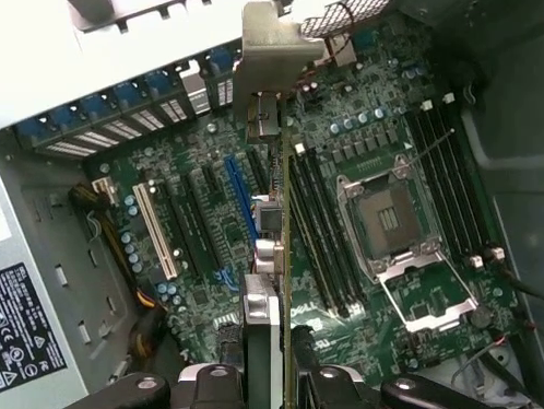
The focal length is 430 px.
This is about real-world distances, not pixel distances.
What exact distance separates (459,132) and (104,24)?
13.19 inches

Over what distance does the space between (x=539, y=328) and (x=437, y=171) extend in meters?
0.168

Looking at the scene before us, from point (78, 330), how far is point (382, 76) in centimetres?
31.9

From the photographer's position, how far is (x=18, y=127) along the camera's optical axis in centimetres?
24.7

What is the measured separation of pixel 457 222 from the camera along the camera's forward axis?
0.400 meters

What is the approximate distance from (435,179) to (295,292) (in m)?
0.161

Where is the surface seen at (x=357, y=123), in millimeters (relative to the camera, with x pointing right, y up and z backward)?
(75, 72, -387)

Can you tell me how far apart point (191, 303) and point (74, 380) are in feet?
0.504

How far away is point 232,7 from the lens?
228 millimetres

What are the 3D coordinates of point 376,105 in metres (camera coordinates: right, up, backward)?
(0.092, 0.087, -0.389)

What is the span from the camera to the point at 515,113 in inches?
13.17

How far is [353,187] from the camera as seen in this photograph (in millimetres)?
388

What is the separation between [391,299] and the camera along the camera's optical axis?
363mm

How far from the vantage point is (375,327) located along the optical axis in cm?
39.7

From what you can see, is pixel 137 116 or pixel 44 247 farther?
pixel 137 116

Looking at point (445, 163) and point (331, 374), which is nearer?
point (331, 374)

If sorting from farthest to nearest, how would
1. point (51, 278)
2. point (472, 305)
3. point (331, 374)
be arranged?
point (472, 305), point (51, 278), point (331, 374)

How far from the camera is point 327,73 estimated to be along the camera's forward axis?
38.3 cm

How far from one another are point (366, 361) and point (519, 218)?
0.181 metres

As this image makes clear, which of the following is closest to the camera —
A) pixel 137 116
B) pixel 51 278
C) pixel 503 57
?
pixel 51 278

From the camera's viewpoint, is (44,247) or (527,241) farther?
(527,241)

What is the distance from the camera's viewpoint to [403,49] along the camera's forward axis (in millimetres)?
390

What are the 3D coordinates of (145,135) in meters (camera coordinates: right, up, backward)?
(-0.109, 0.060, -0.365)
